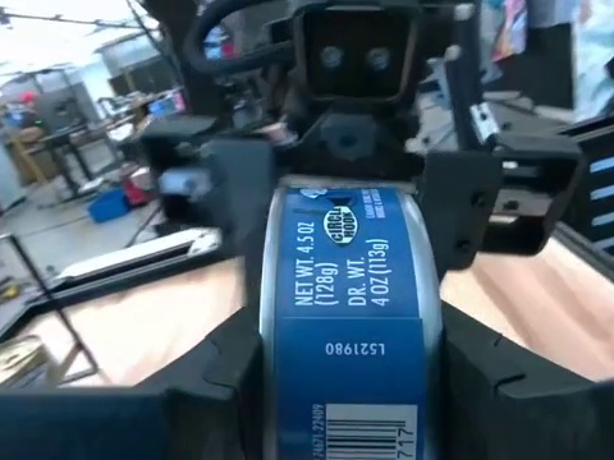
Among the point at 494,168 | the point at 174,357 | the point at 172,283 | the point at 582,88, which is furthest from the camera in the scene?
the point at 582,88

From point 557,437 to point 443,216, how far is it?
11.4 centimetres

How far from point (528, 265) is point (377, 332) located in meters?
0.39

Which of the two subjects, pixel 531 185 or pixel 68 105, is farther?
pixel 68 105

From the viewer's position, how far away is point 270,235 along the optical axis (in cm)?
9.1

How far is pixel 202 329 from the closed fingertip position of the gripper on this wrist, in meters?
0.41

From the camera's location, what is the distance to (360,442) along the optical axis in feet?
0.24

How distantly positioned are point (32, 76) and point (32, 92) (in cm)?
17.7

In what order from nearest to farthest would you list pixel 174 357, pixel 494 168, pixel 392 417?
pixel 392 417, pixel 494 168, pixel 174 357

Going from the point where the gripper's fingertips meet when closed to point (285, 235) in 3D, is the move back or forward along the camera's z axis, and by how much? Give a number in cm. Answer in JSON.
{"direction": "back", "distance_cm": 2.0}

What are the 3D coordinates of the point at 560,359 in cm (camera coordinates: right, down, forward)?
(18.4, 9.4, 29.7)

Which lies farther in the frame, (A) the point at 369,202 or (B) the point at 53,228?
(B) the point at 53,228

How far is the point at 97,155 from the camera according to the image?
4.90 m

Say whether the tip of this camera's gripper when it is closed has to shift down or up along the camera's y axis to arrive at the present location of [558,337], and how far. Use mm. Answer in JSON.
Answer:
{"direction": "down", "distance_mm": 63}

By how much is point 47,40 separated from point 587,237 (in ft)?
17.82

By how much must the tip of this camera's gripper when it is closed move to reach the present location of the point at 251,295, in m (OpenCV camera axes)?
(-0.028, 0.001, 0.027)

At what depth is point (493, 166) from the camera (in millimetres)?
152

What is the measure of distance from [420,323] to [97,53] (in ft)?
17.93

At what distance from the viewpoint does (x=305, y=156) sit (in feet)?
0.59

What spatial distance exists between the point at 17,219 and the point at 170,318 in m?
5.37

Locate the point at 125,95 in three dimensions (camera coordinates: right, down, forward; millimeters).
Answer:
(-2083, -1553, 4755)

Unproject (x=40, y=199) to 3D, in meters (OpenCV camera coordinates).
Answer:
(-3.171, -0.357, 4.884)

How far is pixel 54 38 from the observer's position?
4472mm

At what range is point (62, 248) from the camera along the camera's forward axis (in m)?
3.92

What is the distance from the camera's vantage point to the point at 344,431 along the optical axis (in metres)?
0.07

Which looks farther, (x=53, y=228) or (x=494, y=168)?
(x=53, y=228)

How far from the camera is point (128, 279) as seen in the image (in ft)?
2.13
